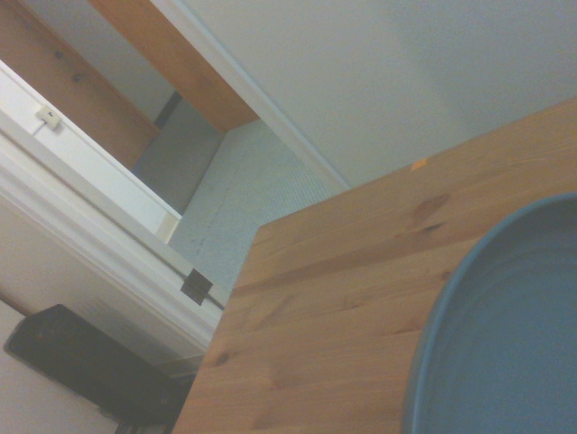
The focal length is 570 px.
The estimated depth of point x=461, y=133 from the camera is 1.1 m.
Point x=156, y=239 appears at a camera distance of 1.9 m.
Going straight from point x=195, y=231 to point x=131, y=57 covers 2.6 m.
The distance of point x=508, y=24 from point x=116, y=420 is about 2.0 m.
